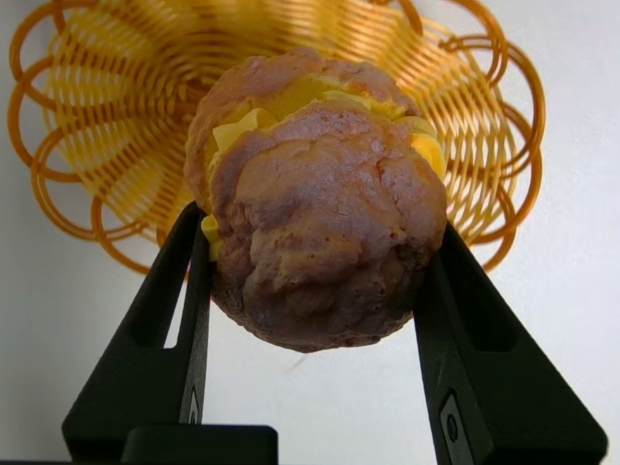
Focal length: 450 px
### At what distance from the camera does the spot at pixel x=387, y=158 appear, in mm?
99

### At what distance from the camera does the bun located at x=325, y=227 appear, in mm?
92

